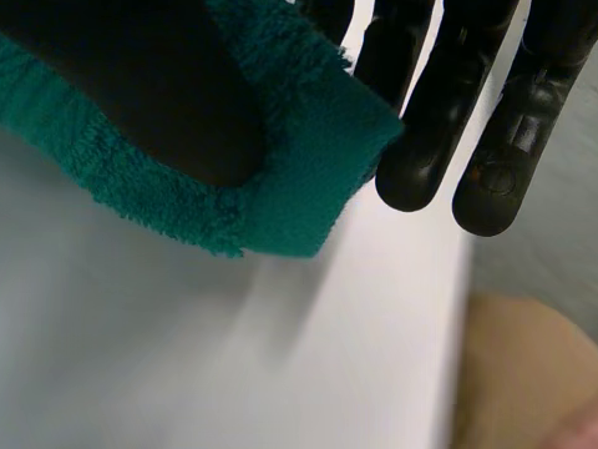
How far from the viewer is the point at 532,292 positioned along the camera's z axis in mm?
815

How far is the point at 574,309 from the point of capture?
0.797 meters

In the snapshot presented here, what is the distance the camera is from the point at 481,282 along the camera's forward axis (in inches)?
32.82

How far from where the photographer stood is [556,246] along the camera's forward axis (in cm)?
72.5

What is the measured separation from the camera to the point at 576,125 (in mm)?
595

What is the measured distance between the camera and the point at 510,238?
751mm

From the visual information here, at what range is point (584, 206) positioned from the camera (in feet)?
2.177

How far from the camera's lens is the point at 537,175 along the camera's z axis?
2.170ft

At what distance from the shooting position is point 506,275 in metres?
0.801
